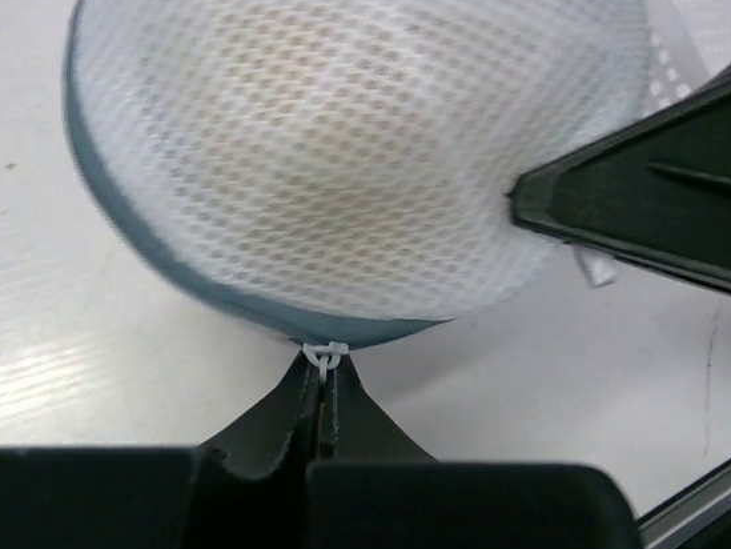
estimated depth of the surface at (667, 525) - 30.2 cm.
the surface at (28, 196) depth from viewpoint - 23.6 cm.
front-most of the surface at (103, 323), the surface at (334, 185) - The surface at (334, 185).
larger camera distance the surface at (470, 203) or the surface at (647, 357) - The surface at (647, 357).
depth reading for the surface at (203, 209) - 12.9 cm.
